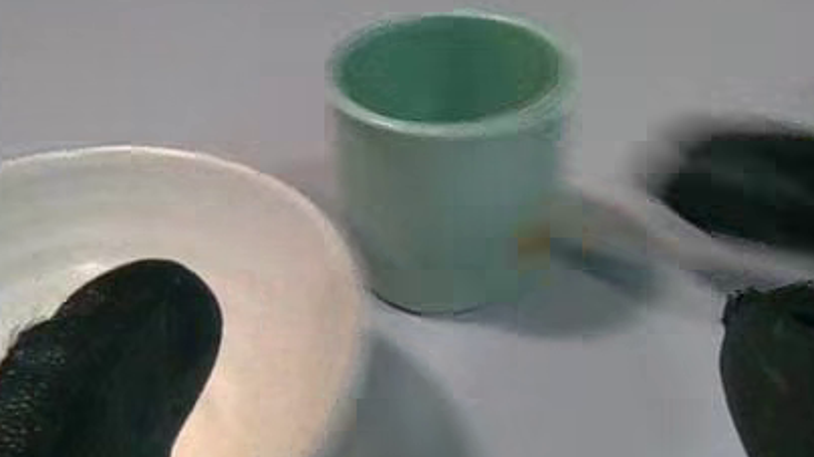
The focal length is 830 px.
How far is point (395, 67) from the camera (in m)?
0.293
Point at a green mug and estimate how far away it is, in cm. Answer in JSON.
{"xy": [450, 105], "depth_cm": 30.5}
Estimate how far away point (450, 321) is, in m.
0.276
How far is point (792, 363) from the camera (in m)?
0.086
